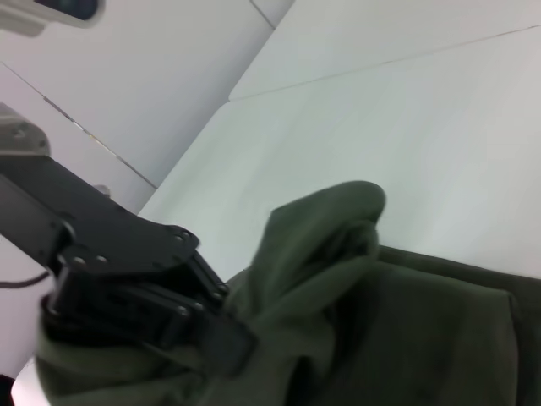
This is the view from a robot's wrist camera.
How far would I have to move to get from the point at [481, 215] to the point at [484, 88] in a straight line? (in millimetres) 148 mm.
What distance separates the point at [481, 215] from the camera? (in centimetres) 36.9 cm.
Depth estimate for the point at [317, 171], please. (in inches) 22.5 in.
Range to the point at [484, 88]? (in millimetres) 459 mm.
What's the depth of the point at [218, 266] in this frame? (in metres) 0.585 m.
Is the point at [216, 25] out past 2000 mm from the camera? No.
